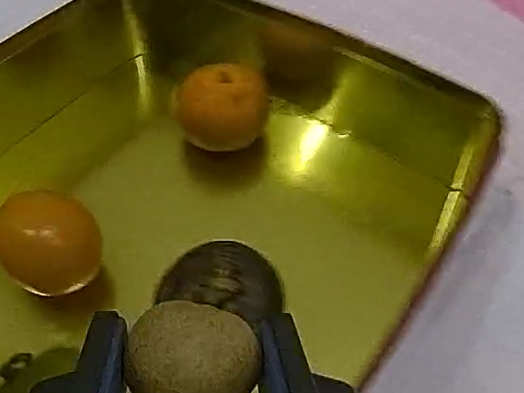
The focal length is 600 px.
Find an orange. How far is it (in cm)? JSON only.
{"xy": [46, 234], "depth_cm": 18.1}
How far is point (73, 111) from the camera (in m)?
0.261
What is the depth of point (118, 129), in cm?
25.2
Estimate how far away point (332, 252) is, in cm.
20.3
